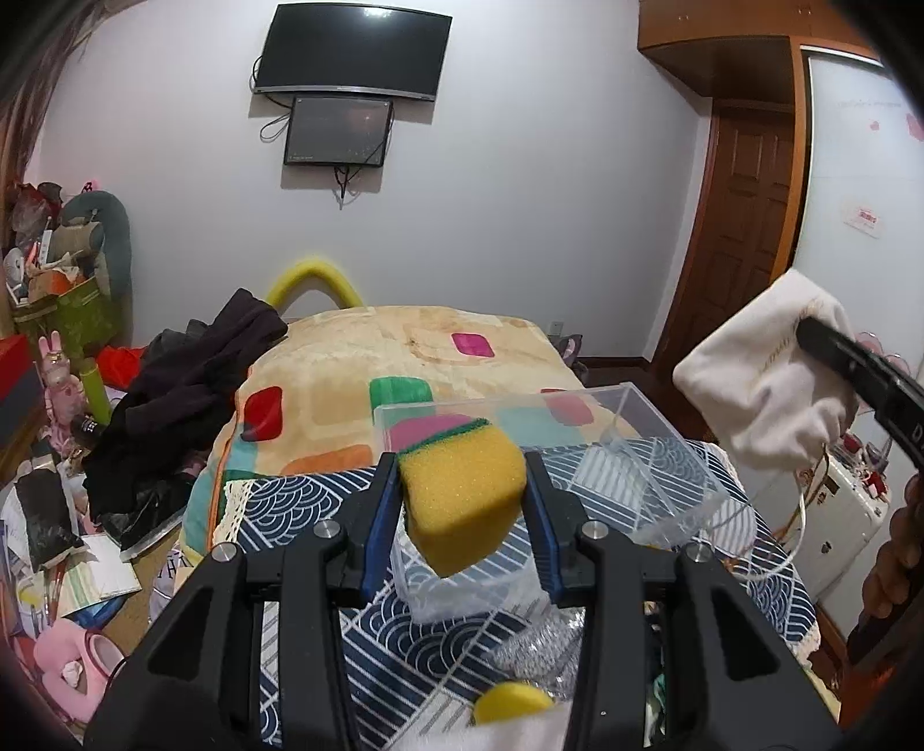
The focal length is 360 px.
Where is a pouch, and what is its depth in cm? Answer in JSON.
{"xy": [762, 376], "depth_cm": 13.0}
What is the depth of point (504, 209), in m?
1.49
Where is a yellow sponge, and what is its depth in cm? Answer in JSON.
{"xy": [462, 497], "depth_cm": 10.1}
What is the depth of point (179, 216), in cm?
100.6
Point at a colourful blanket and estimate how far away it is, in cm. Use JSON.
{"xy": [415, 347], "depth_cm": 72.1}
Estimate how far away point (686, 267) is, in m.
1.88
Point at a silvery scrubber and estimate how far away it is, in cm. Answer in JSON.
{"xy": [537, 647], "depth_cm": 16.7}
